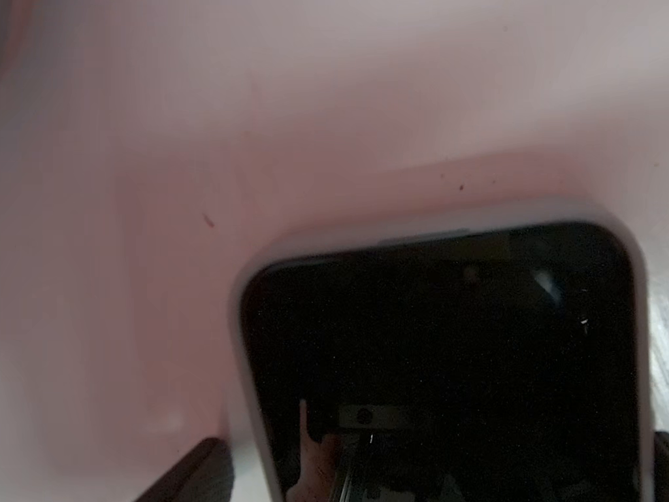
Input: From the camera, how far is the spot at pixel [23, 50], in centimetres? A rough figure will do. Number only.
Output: 9
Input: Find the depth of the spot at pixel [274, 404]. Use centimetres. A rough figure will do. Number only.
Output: 9
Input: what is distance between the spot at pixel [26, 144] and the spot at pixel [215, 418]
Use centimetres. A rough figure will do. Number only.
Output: 6
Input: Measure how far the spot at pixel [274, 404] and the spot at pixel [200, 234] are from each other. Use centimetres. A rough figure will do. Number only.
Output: 3
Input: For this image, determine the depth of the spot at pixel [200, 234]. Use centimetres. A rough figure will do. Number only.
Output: 9
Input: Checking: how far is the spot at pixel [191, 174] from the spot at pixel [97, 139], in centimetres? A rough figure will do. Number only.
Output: 2
